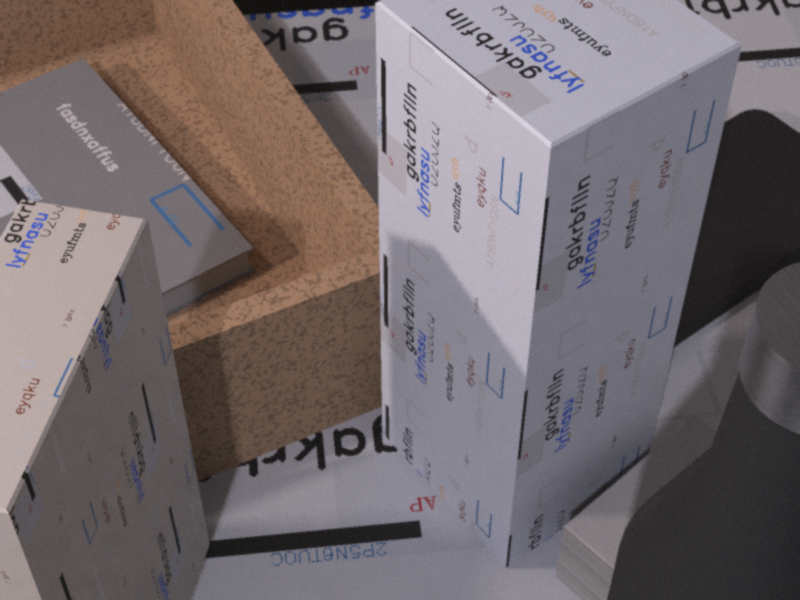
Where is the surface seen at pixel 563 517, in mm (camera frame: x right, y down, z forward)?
(57, 76, 493)

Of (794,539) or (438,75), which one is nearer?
(794,539)

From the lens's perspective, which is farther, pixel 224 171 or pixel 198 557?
pixel 224 171

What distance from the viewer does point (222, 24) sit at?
569 mm

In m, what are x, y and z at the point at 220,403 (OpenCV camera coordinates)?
(-0.062, 0.036, 0.488)

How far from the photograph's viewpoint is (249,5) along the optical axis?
191.1cm

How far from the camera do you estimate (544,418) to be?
434mm

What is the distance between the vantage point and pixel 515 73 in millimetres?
359

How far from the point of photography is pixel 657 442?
0.52 metres

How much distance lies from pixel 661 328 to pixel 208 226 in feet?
0.69

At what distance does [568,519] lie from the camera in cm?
49.7

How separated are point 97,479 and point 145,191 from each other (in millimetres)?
240

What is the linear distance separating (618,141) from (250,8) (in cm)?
160.8

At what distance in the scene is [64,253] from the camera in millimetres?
364

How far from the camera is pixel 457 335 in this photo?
43.4 centimetres

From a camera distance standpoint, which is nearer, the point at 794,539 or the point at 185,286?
the point at 794,539

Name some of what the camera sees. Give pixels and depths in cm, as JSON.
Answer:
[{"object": "box", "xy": [537, 241], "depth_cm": 36.8}]

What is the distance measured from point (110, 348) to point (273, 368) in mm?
131
